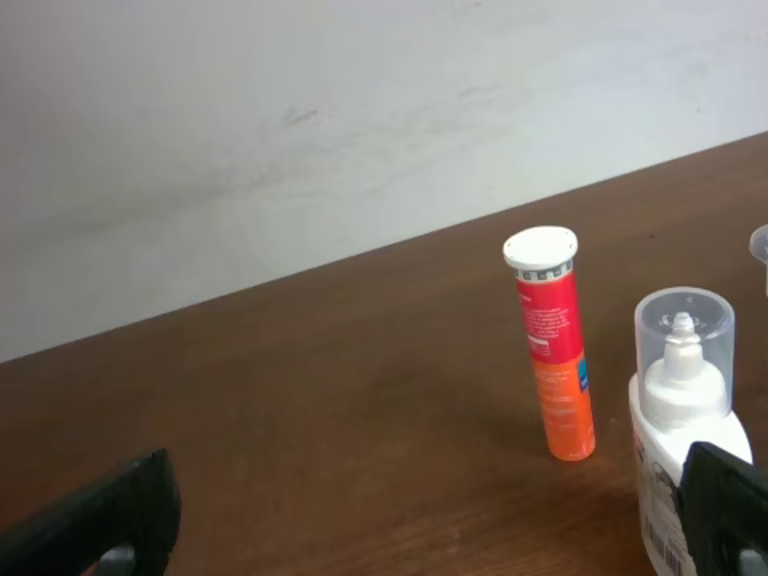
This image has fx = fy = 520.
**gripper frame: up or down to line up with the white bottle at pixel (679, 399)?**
down

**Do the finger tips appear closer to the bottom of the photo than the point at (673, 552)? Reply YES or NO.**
NO

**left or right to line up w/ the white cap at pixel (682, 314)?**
right

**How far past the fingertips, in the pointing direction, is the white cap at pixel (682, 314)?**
approx. 7.6 centimeters

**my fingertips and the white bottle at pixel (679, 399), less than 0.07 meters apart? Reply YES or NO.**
NO

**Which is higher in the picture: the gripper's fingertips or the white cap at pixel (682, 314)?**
the white cap at pixel (682, 314)

